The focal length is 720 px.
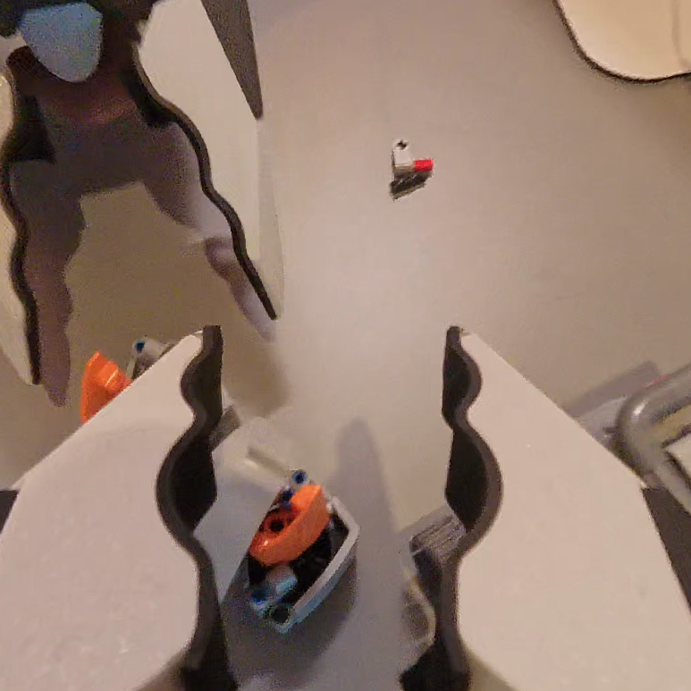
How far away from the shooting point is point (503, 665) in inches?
2.67

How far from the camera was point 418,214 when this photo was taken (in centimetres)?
31.4

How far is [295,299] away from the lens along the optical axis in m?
0.30

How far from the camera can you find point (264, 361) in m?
0.29

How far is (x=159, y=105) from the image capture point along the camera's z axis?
0.746 ft

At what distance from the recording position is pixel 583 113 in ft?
1.10
